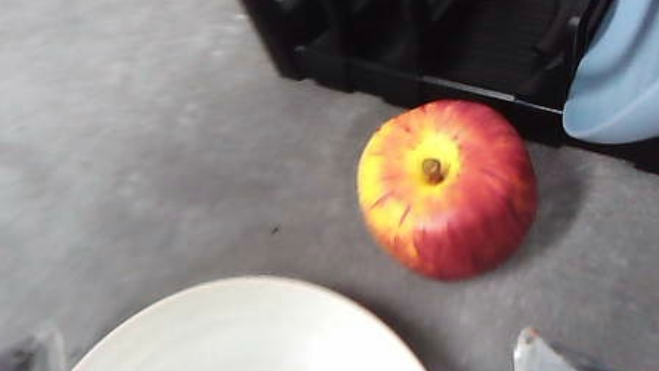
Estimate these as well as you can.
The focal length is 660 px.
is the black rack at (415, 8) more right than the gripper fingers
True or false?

true

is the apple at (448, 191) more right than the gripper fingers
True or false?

true

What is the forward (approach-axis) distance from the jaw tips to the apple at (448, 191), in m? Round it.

The approach-axis offset between the TCP and the apple at (448, 191) is 0.12 meters.

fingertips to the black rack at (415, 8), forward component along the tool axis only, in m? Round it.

The approach depth from the fingertips to the black rack at (415, 8) is about 0.19 meters.

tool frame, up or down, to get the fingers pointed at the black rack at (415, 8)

For pointing at the black rack at (415, 8), the required vertical shift in the end effector's frame is up.

